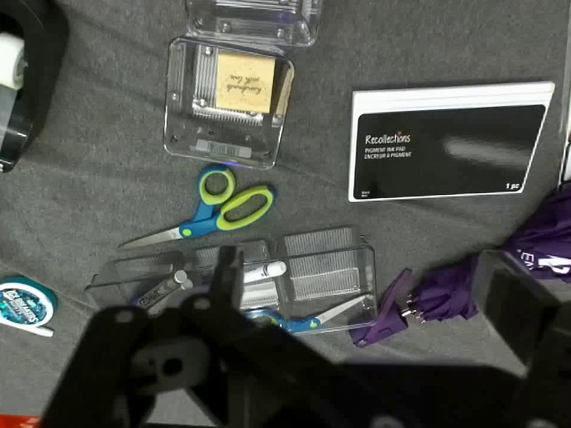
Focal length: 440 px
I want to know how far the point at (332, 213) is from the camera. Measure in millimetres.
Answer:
525
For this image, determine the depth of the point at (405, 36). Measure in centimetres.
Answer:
41.6
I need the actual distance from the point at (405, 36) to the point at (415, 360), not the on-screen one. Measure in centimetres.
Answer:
47.9
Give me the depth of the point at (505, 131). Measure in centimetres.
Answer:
46.0
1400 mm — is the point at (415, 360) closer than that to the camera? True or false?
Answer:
true
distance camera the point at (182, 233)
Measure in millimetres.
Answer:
523
